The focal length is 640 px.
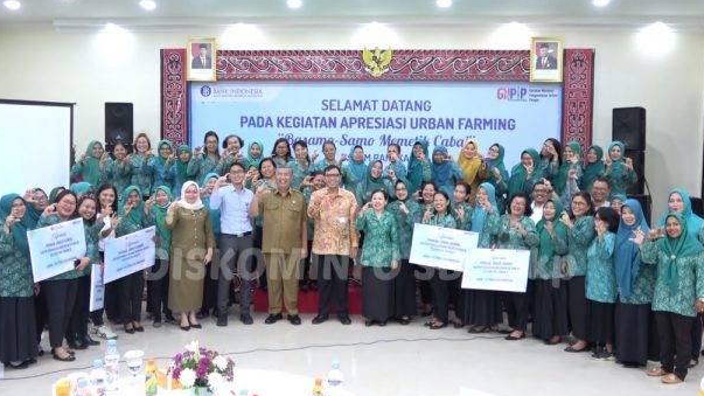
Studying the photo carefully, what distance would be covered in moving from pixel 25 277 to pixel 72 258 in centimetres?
34

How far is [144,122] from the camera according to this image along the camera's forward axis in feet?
29.7

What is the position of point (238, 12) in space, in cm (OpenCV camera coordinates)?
(-149, -244, 836)

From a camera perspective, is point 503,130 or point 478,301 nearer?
point 478,301

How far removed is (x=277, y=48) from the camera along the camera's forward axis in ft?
29.0

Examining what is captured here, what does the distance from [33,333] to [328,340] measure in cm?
232

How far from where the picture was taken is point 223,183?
19.9 feet

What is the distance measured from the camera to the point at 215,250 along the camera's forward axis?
6.03m

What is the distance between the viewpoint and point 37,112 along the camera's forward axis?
6.31 metres

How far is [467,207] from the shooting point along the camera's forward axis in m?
5.77

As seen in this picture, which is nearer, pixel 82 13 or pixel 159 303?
pixel 159 303

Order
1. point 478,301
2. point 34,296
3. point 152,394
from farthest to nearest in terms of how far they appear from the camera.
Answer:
1. point 478,301
2. point 34,296
3. point 152,394

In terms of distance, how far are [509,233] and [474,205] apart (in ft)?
3.19

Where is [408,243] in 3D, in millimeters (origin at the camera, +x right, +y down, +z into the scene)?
(527, 427, 5967)

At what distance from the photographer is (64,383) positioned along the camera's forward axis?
9.15 ft

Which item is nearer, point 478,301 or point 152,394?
point 152,394

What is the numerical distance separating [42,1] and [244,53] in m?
2.53

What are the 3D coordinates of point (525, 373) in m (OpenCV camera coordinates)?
(1.31, 1.31, 4.76)

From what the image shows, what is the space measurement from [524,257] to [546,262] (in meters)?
0.18

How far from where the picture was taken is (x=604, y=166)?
731cm

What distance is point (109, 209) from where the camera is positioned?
5.37 meters

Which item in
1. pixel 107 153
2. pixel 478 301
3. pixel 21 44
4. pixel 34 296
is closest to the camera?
pixel 34 296

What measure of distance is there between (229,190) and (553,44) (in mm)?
5001
